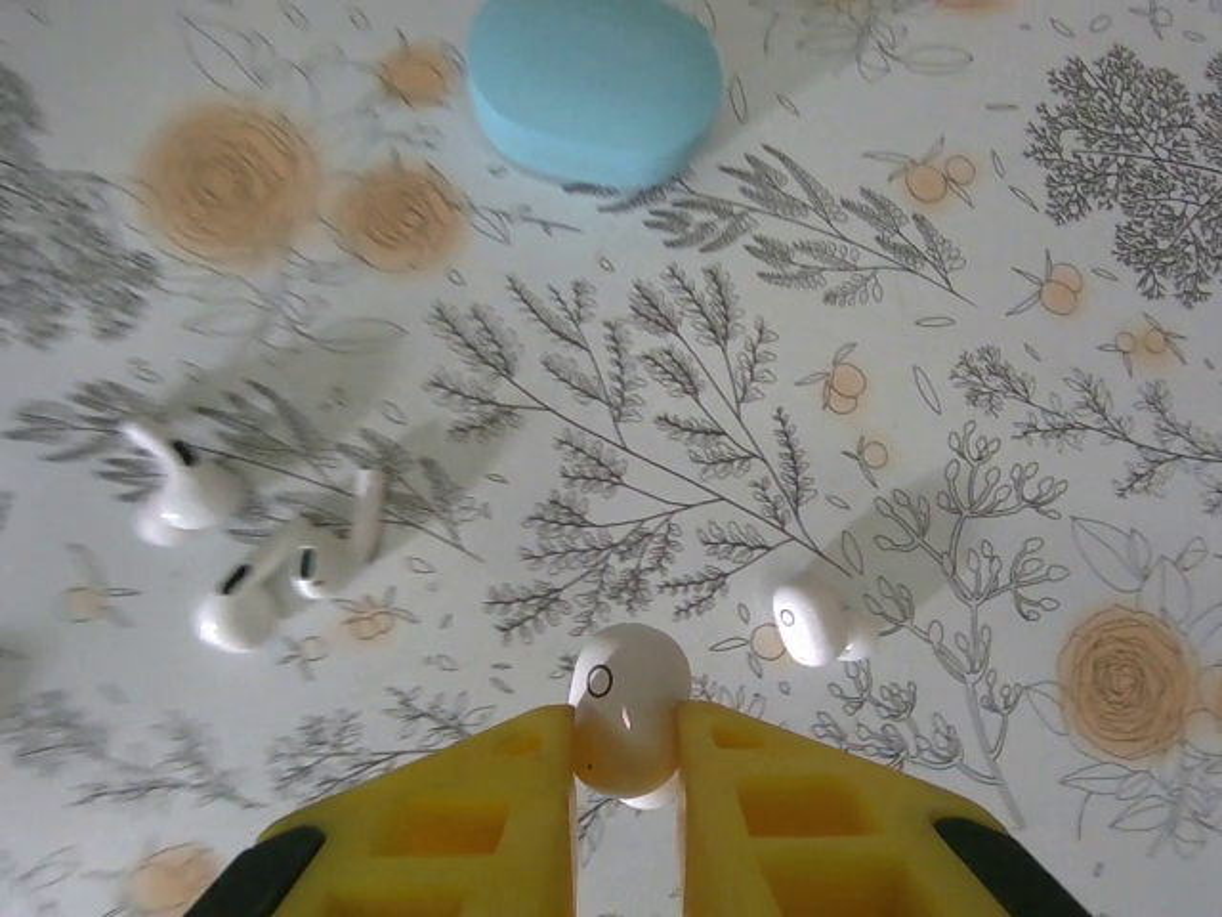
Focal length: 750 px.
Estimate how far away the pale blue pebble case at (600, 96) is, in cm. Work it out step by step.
Actual span ≈ 5.7 cm
Edges: (470, 96), (720, 96)
Apparent span = 720 - 470 = 250 px
Distance = focal length × actual span / apparent span = 750 × 5.7 / 250 = 17.1 cm
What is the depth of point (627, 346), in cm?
18.7
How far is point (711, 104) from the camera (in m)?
0.170
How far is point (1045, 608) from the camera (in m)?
0.193
